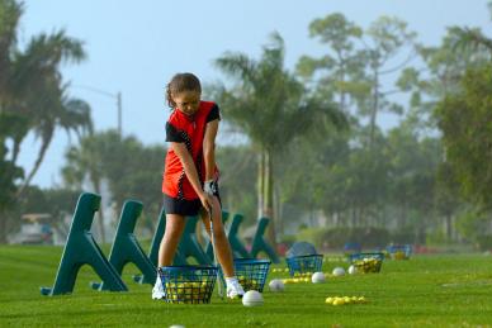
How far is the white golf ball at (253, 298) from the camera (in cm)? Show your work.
Opposite edges: (242, 298), (263, 298)
Actual size: about 15.3 cm
Apparent size = 263 - 242 = 21 px
Focal length: about 1180 px
Depth = focal length * actual size / apparent size = 1180 * 15.3 / 21 = 859.7 cm
